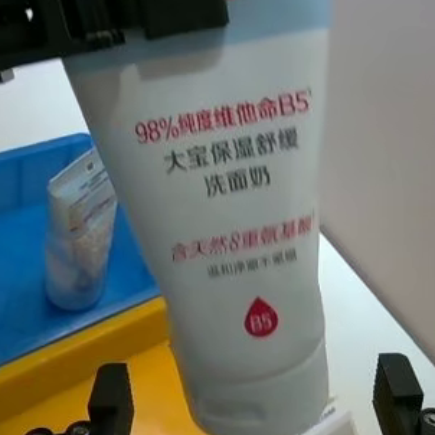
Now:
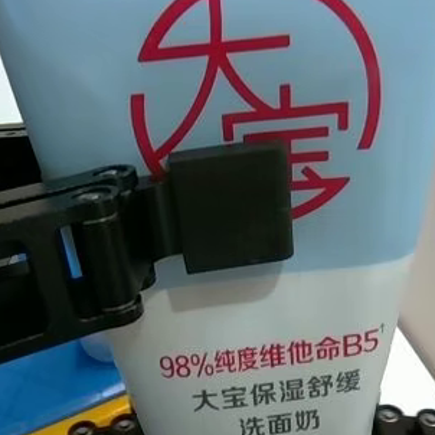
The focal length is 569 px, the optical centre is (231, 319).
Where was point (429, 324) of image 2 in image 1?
[380, 256]
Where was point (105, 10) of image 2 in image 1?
out of view
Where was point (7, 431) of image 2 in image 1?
out of view
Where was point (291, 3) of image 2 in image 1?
out of view
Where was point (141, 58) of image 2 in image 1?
out of view
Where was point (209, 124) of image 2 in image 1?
out of view
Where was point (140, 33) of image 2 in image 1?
out of view
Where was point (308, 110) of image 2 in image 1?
out of view
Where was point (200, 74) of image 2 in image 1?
out of view
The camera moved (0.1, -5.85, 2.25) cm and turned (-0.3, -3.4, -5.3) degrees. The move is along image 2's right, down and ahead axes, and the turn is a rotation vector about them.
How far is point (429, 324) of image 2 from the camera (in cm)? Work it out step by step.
In image 1: (380, 256)
Lens distortion: small
Without the rotation = (380, 256) rotated by (0.3, 3.4, 5.3) degrees = (422, 268)
Disparity in y = 268 - 324 = -56 px
Pixels from centre = 268 - 319 = -51 px
Depth = (focal length · move down - pixels from centre · move ahead) / disparity = (569 · (-5.85) - (-51) · 2.25) / (-56) = (-3328.65 - (-114.75)) / (-56) = -3213.9 / (-56) = 57.4 cm
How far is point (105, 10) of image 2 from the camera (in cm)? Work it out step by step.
In image 1: out of view, so can't triangulate
Estimated depth ≈ 7.4 cm
